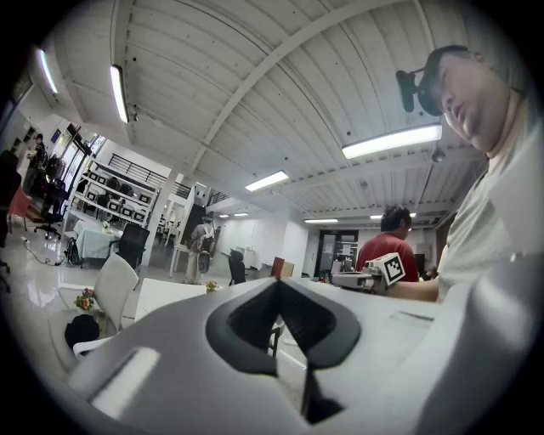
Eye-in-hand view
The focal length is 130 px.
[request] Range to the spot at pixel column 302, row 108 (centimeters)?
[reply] About 131.4 centimeters.
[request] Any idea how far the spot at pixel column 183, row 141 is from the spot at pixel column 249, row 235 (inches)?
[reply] About 178.0 inches.
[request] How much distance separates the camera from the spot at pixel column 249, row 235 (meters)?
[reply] About 5.829 meters.
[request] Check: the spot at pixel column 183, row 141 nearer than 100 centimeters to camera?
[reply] No.
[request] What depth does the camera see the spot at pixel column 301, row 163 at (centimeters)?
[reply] About 236.7 centimeters.
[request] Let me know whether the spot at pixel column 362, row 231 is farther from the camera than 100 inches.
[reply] Yes.
